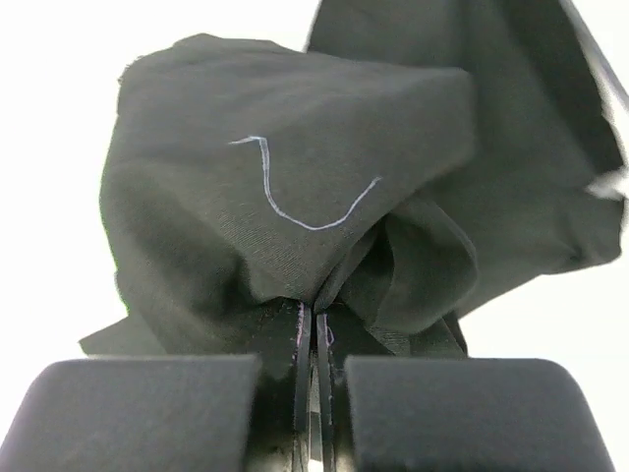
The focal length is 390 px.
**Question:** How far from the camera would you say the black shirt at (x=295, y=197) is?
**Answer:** Approx. 0.13 metres.

